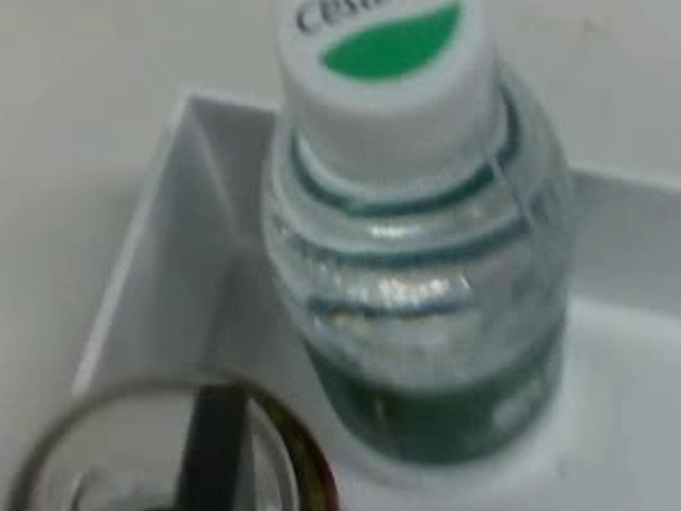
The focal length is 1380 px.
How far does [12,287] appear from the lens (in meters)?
0.387

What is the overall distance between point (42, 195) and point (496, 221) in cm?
19.7

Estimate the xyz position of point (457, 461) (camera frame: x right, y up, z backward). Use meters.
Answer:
(0.027, -0.047, -0.316)

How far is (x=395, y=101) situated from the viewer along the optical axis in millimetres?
203

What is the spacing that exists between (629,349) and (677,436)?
0.025m

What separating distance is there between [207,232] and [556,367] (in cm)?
9.7

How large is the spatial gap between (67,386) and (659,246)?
16.0 centimetres

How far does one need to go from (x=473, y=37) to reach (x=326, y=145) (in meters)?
0.030

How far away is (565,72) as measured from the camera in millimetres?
403

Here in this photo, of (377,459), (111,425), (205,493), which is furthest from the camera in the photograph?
(377,459)

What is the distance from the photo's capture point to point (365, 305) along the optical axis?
248 millimetres

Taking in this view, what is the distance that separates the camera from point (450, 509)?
344 mm

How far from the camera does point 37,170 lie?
15.86 inches

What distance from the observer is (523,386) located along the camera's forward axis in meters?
0.285

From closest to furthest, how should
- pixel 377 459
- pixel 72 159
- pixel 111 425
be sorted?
pixel 111 425
pixel 377 459
pixel 72 159

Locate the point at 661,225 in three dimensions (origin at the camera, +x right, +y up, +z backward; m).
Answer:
(0.072, 0.007, -0.313)

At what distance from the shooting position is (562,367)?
0.323 m

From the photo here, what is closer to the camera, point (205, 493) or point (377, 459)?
point (205, 493)

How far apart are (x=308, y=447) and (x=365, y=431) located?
5.3cm

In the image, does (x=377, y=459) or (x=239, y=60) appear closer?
(x=377, y=459)

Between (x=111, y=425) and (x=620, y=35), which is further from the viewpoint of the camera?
(x=620, y=35)

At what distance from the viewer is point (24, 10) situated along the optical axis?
428 millimetres

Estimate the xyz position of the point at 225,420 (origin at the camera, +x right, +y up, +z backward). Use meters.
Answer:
(-0.014, -0.020, -0.164)
